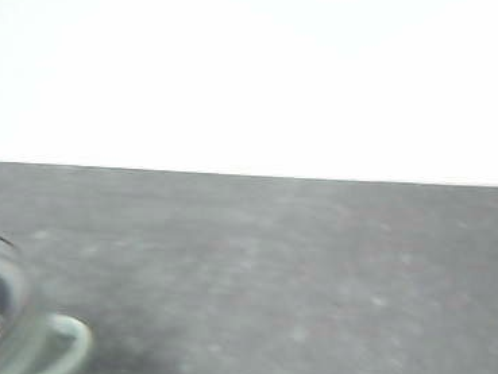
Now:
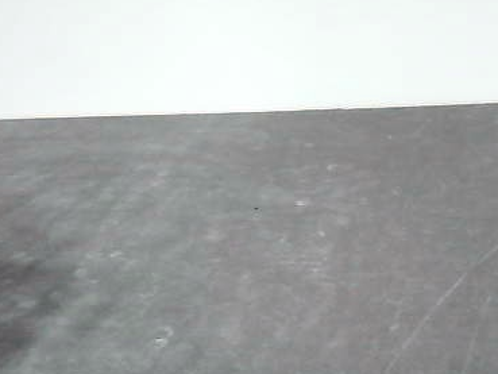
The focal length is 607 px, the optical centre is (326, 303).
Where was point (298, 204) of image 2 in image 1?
[376, 304]
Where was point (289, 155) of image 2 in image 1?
[368, 240]
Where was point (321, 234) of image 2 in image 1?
[397, 343]
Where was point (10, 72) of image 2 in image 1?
[114, 127]
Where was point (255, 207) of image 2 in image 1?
[337, 303]
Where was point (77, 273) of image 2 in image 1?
[182, 368]
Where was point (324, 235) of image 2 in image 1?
[400, 345]
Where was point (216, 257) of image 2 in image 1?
[302, 361]
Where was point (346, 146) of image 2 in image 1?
[421, 233]
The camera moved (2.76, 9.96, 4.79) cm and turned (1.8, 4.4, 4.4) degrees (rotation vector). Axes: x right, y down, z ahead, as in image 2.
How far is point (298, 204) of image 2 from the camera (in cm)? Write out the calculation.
Same point in image 1: (376, 304)
Lens distortion: small
Without the rotation = (376, 304) rotated by (-1.8, -4.4, -4.4) degrees = (330, 321)
Parallax in y = 321 − 204 = 117 px
Pixels from centre = 321 − 303 = 18 px
Depth = (focal length × move down − pixels from centre × move ahead) / parallax = (607 × 9.96 − 18 × 4.79) / 117 = (6045.72 − 86.22) / 117 = 5959.5 / 117 = 50.9 cm
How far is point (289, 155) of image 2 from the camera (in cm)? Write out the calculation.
Same point in image 1: (368, 240)
Lens distortion: small
Without the rotation = (368, 240) rotated by (-1.8, -4.4, -4.4) degrees = (317, 258)
Parallax in y = 258 − 155 = 103 px
Pixels from centre = 258 − 303 = -45 px
Depth = (focal length × move down − pixels from centre × move ahead) / parallax = (607 × 9.96 − (-45) × 4.79) / 103 = (6045.72 − (-215.55)) / 103 = 6261.27 / 103 = 60.8 cm
